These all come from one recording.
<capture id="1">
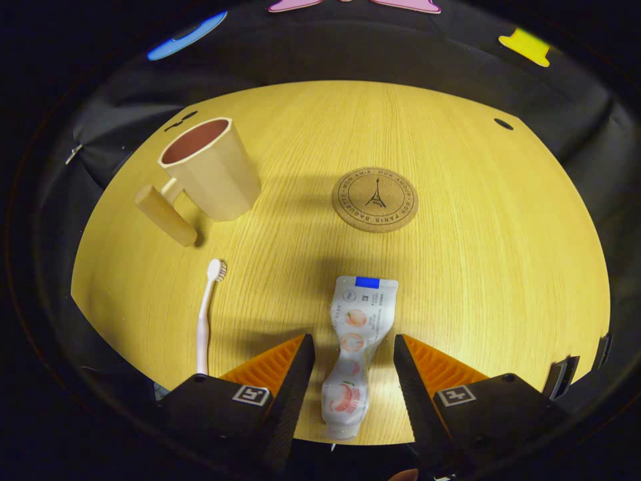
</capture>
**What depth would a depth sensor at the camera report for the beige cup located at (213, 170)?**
About 17.6 cm.

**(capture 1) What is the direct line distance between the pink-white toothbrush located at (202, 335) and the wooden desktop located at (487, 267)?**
I get 30.9 cm.

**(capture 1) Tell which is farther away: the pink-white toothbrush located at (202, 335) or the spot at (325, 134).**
The spot at (325, 134) is deeper.

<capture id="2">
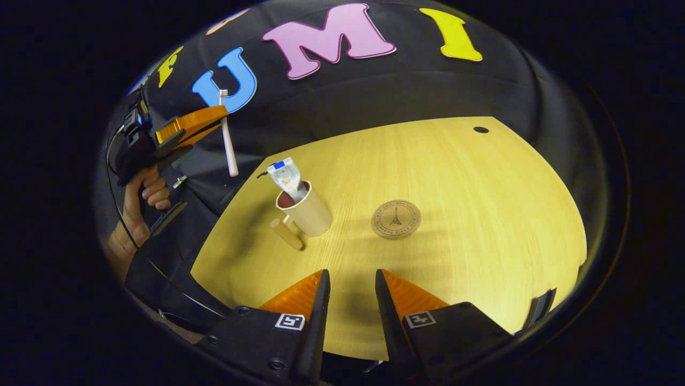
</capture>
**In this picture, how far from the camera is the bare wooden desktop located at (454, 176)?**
Maybe 32.4 cm.

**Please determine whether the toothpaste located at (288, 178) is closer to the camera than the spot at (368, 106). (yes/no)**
yes

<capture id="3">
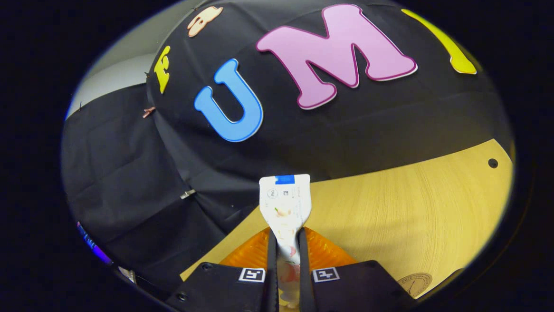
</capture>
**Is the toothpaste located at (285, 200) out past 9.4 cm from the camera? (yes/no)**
yes

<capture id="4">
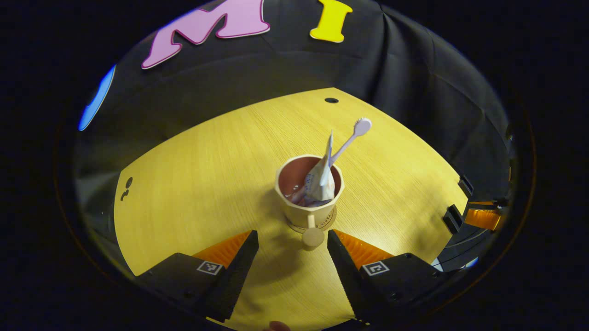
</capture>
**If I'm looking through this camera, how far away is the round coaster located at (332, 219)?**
Estimated at 22.6 cm.

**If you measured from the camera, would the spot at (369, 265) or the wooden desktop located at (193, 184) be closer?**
Pretty sure it's the spot at (369, 265).

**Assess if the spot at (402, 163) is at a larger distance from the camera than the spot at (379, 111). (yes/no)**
no

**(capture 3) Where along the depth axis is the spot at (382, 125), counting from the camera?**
Roughly 38.5 cm from the viewpoint.

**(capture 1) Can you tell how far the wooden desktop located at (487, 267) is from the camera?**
Around 17.6 cm.

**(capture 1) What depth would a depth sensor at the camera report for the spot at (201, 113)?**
The depth is 48.8 cm.

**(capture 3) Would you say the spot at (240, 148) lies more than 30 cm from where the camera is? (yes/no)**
yes

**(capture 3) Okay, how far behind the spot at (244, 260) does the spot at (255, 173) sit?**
62.7 cm behind.

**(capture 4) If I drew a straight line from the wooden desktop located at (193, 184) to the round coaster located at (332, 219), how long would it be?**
I get 30.1 cm.

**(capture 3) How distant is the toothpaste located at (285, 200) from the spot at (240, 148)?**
I'd say 56.5 cm.

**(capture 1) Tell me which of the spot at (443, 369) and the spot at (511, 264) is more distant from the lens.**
I think the spot at (511, 264).

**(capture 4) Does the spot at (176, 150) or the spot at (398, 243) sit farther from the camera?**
The spot at (176, 150) lies farther out.

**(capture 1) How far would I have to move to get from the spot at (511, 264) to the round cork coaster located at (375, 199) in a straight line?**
Around 18.7 cm, point to point.

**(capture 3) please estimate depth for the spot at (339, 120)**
It's roughly 43.9 cm from the lens.

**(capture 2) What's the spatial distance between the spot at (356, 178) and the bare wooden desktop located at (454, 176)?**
roughly 25.0 cm

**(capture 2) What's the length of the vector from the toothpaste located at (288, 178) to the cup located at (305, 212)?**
Somewhere around 7.5 cm.

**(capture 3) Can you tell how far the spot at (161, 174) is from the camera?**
About 77.3 cm.

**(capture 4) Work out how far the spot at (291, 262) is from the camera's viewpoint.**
Around 18.5 cm.

